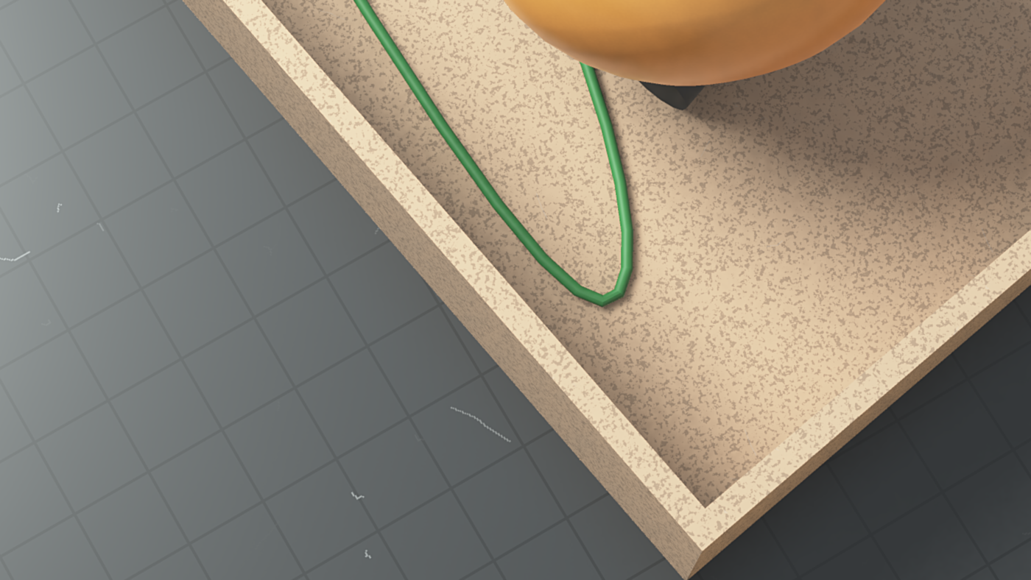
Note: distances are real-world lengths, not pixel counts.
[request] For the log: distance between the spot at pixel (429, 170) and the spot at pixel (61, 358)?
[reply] 12.9 cm.
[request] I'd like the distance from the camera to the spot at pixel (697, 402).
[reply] 82.6 cm.
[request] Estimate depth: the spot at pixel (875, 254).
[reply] 83.6 cm.
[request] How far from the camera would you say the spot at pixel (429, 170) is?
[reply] 84.2 cm.
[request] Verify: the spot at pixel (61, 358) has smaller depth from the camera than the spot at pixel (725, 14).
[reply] No.
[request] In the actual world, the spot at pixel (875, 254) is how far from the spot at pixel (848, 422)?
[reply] 9.9 cm.
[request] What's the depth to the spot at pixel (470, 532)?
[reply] 82.0 cm.
